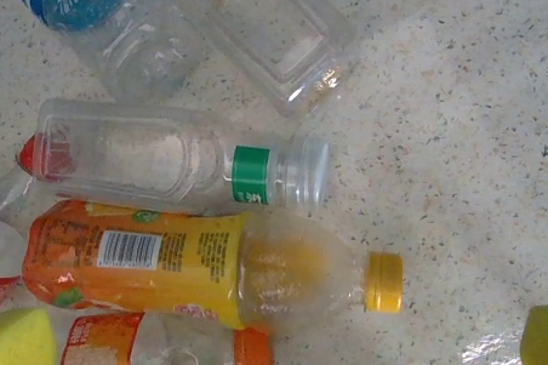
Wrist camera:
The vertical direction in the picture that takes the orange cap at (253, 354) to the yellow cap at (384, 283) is up.
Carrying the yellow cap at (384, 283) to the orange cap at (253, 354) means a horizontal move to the left in the frame.
